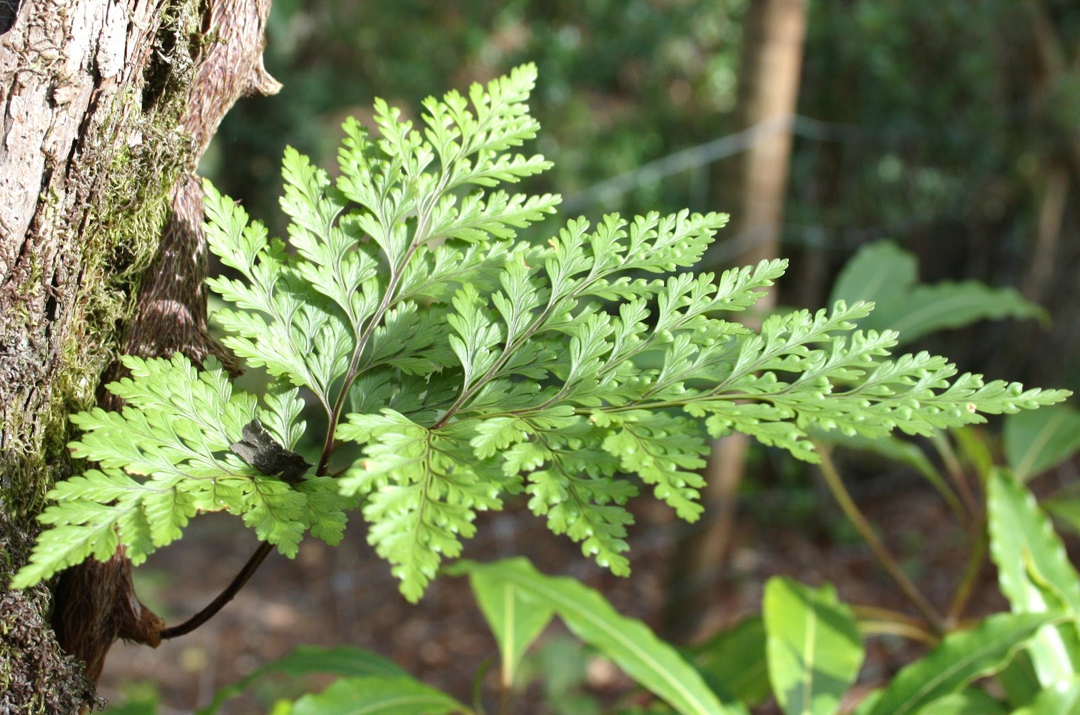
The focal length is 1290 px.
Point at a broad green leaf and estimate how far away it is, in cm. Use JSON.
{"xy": [916, 299], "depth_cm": 59.9}
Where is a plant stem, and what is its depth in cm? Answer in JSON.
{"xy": [875, 540], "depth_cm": 60.3}
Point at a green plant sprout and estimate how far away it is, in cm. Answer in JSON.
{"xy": [474, 360], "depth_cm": 32.4}
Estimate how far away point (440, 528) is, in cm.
30.6
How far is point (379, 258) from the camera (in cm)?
33.4
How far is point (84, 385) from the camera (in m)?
0.324
